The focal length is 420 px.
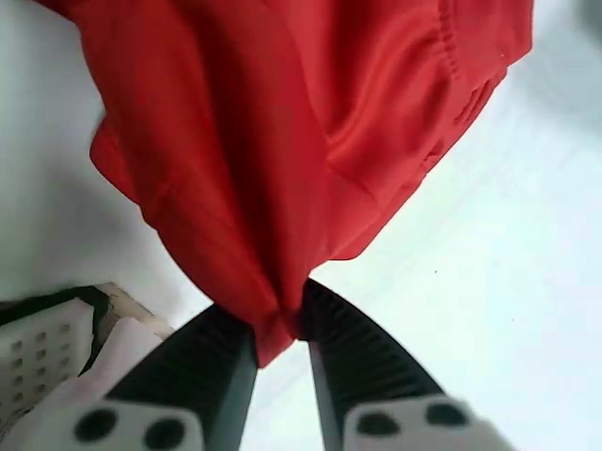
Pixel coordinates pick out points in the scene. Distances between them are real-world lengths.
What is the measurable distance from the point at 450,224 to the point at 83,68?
0.174 metres

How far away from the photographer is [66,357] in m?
0.184

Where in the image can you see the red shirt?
[283, 141]

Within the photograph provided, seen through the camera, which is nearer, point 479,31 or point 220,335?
point 220,335

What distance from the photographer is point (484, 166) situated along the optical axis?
20.2 cm

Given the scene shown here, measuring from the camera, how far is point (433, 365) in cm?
23.1

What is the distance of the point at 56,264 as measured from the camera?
7.39 inches

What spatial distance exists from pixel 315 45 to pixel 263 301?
10.1cm

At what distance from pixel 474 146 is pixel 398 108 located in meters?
0.046

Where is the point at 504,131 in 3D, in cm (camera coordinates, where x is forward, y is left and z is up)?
(19.8, -9.0, 4.4)

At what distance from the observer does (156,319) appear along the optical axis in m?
0.202

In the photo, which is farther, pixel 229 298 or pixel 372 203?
pixel 372 203

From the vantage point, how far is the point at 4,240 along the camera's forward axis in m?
0.182

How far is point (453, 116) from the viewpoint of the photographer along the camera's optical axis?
18.3 centimetres

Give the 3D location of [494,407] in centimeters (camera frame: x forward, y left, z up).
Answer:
(24.4, -10.5, -10.4)

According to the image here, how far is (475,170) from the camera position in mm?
202

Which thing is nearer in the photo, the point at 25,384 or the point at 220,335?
the point at 220,335

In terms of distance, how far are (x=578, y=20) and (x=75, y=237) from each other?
241mm
